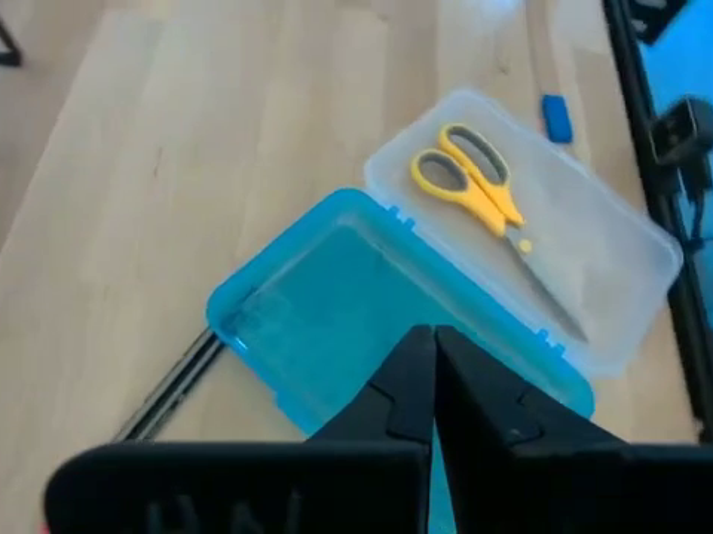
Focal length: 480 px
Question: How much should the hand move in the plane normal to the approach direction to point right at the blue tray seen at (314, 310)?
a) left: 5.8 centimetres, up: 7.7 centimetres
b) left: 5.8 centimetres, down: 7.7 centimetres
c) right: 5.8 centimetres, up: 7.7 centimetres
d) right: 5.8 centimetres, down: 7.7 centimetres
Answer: b)

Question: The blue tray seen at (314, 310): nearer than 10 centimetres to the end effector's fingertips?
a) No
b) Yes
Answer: a)

